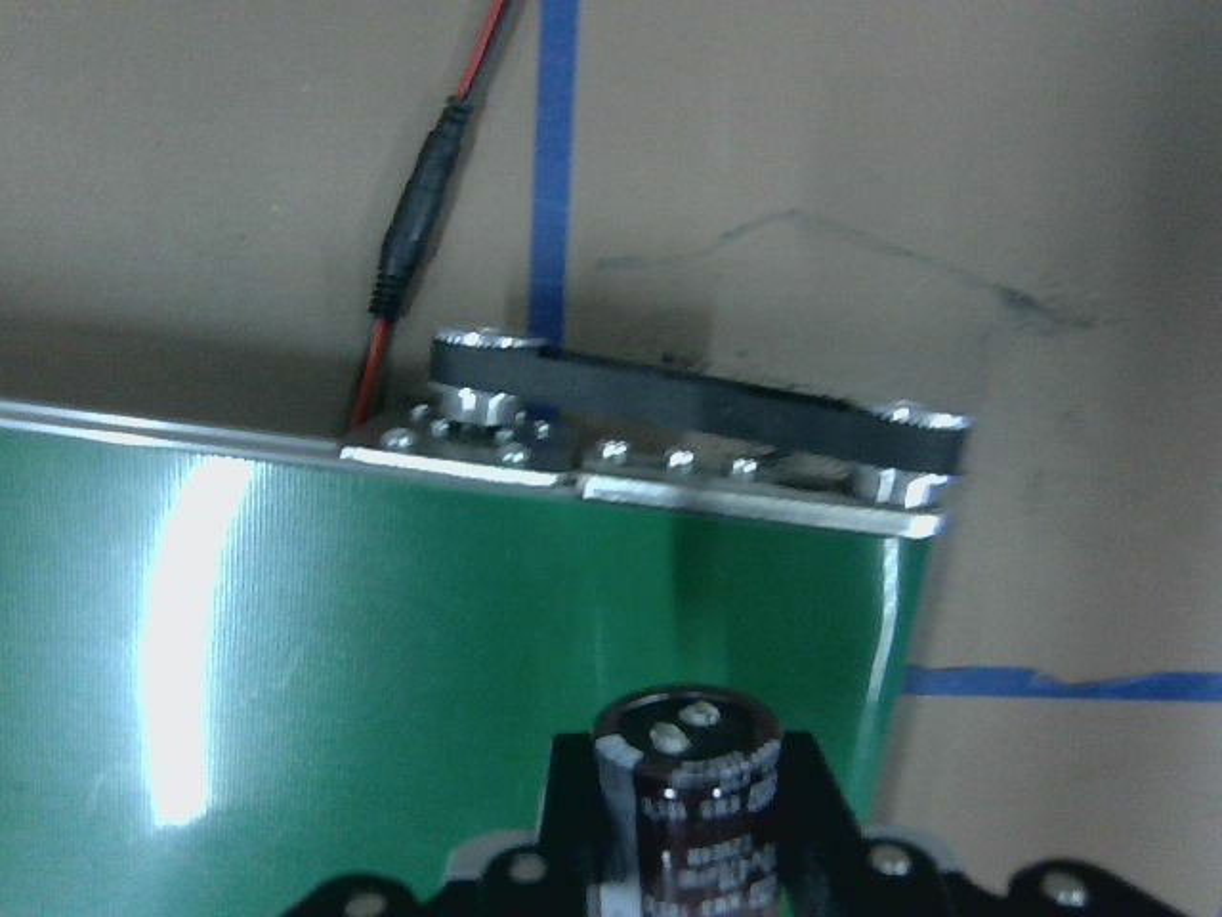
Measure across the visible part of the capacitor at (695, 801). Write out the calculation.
Physical span ~ 2.4 cm
Edge pixels: (606, 801), (774, 801)
Span in the image = 774 - 606 = 168 px
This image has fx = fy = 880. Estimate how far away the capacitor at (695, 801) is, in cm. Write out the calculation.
Distance = focal length * physical span / span in the image = 880 * 2.4 / 168 = 12.6 cm
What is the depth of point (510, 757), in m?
0.188
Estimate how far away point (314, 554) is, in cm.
17.9
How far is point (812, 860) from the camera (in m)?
0.112
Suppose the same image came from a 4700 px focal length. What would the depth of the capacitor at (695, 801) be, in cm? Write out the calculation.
Distance = focal length * physical span / span in the image = 4700 * 2.4 / 168 = 67.1 cm
